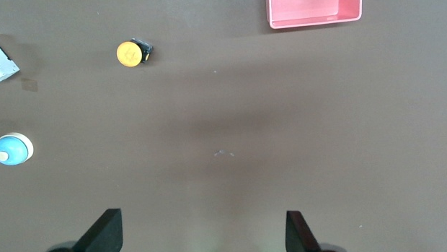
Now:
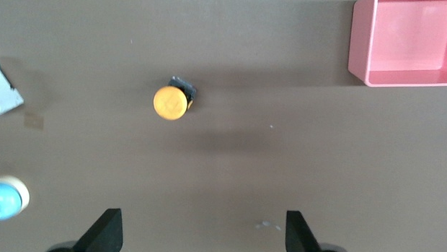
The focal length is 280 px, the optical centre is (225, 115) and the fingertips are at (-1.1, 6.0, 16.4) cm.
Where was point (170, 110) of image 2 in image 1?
[129, 59]
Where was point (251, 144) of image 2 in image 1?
[201, 88]
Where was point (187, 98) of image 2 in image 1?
[144, 51]
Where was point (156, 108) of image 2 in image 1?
[119, 59]
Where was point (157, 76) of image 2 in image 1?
[121, 39]
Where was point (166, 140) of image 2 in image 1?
[133, 90]
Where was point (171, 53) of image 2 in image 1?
[130, 19]
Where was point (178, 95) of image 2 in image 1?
[134, 47]
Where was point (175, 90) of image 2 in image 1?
[132, 44]
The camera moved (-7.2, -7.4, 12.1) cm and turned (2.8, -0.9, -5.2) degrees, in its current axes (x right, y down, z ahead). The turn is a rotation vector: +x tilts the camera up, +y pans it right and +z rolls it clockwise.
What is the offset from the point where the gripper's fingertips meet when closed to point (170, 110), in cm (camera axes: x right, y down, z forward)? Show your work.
In image 1: (129, 59)
Lens distortion: small
With the camera's turn undone = (129, 59) rotated by (-2.8, 0.9, 5.2) degrees = (140, 65)
Shift in y = 65 - 110 = -45 px
Pixels from centre = 65 - 115 = -50 px
Depth = (focal length × move down - pixels from centre × move ahead) / shift = (280 × (-7.4) - (-50) × 12.1) / (-45) = (-2072 - (-605)) / (-45) = -1467 / (-45) = 32.6 cm
Right of the camera = (x - centre x) × depth / focal length = (170 - 225) × 32.6 / 280 = -6.4 cm
Down from the camera = (y - centre y) × depth / focal length = (110 - 115) × 32.6 / 280 = -0.6 cm
Offset = (right, down, depth) - fingertips = (-6.4, -0.6, 32.6) - (-1.1, 6.0, 16.4) = (-5.3, -6.6, 16.2) cm
Between the fingers? no
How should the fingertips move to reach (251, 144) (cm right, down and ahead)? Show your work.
In image 1: (201, 88)
Lens distortion: small
With the camera's turn undone = (201, 88) rotated by (-2.8, 0.9, 5.2) degrees = (207, 100)
Shift in x = 207 - 251 = -44 px
Pixels from centre = 207 - 225 = -18 px
Depth = (focal length × move right - pixels from centre × move ahead) / shift = (280 × (-7.2) - (-18) × 12.1) / (-44) = (-2016 - (-217.8)) / (-44) = -1798.2 / (-44) = 40.9 cm
Right of the camera = (x - centre x) × depth / focal length = (251 - 225) × 40.9 / 280 = 3.8 cm
Down from the camera = (y - centre y) × depth / focal length = (144 - 115) × 40.9 / 280 = 4.2 cm
Offset = (right, down, depth) - fingertips = (3.8, 4.2, 40.9) - (-1.1, 6.0, 16.4) = (4.9, -1.8, 24.5) cm
Between the fingers? no
